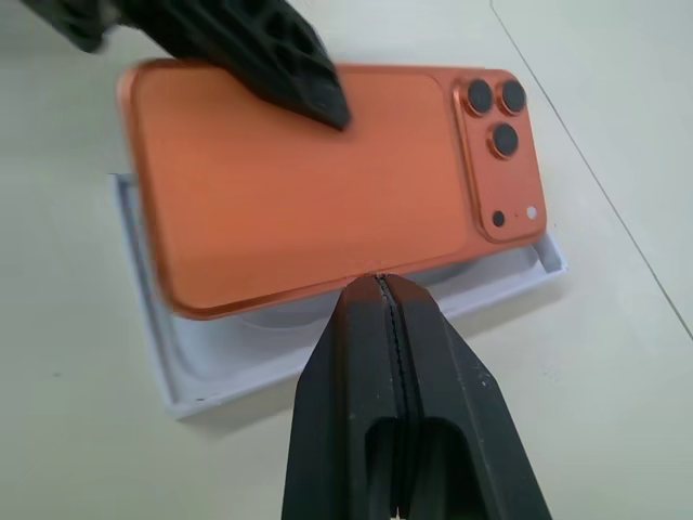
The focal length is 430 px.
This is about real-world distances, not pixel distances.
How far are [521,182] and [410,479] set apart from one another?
15.6 centimetres

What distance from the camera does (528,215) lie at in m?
0.187

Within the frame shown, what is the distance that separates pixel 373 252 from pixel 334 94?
0.174ft

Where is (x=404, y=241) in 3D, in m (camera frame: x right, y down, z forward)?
(0.022, -0.007, 0.151)

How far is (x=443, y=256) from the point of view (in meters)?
0.163

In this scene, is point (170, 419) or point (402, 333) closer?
point (402, 333)

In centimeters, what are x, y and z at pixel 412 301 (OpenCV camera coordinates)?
(1.3, 0.8, 7.8)

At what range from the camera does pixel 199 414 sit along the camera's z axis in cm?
15.1

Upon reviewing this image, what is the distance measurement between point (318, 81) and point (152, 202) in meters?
0.063

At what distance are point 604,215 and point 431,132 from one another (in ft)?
0.494

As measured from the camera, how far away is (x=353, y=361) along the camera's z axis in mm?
65

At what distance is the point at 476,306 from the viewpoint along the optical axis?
19.8cm

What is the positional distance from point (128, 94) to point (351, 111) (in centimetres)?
7.0

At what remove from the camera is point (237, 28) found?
0.122 metres

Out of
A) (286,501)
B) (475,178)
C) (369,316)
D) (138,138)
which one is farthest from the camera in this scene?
(475,178)

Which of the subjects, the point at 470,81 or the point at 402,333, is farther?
the point at 470,81

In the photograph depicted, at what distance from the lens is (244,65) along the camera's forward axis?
0.413 ft

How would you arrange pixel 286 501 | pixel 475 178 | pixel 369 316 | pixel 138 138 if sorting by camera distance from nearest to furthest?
pixel 286 501 → pixel 369 316 → pixel 138 138 → pixel 475 178

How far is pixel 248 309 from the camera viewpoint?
13.0 cm

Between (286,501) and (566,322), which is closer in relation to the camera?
(286,501)

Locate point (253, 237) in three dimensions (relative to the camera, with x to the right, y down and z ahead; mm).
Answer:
(-26, -7, 129)

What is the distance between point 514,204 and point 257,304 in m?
0.119

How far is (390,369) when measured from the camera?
0.064 meters
